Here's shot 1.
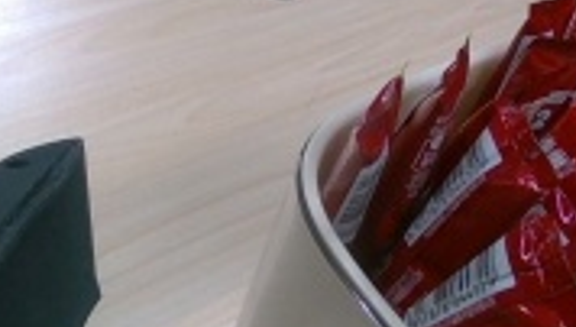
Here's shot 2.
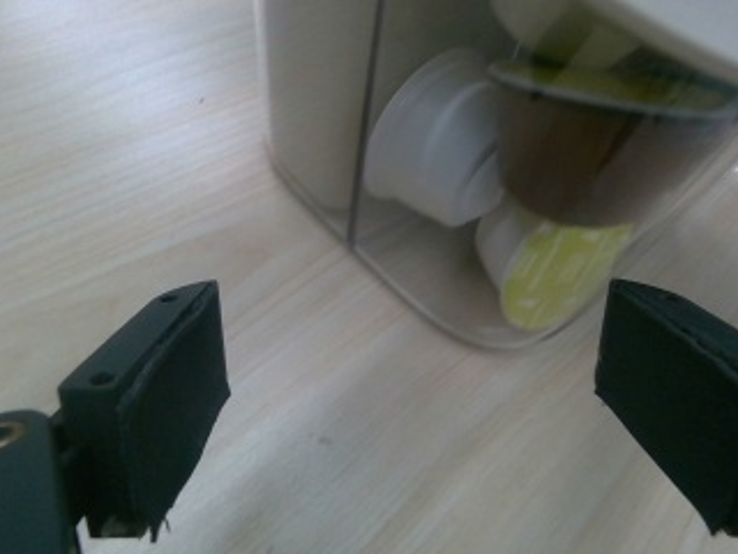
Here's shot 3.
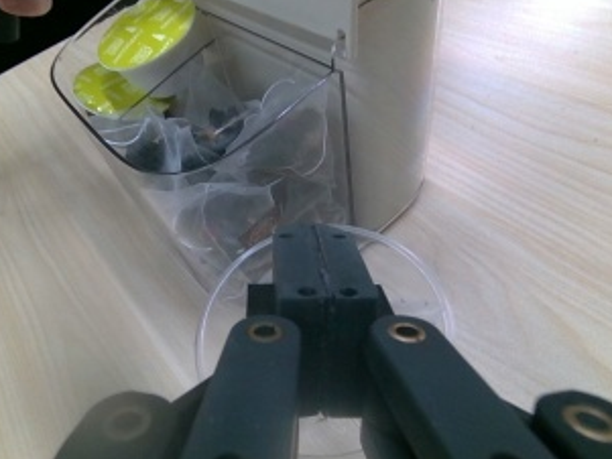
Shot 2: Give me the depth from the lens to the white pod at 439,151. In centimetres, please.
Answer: 13.9 cm
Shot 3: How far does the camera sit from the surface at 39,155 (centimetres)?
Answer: 35.7 cm
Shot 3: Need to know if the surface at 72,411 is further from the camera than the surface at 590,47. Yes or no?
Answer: no
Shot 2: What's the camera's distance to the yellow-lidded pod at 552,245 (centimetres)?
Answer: 14.8 cm
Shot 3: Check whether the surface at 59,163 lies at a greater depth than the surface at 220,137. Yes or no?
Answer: yes
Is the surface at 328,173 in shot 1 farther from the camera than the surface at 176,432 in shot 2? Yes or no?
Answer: yes
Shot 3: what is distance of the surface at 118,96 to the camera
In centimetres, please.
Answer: 21.9 cm
